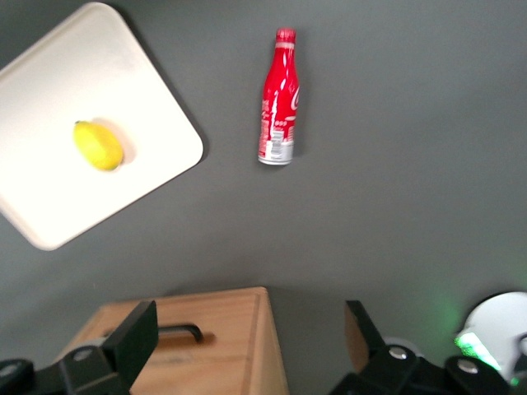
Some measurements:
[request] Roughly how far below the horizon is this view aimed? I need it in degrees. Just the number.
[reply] 71
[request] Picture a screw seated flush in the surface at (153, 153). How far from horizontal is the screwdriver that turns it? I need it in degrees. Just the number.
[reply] 89
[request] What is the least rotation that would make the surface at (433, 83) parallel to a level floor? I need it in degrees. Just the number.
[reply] 0
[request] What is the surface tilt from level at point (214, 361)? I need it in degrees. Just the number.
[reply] 88
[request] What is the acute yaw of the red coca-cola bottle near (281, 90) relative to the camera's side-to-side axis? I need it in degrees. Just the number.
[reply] 86
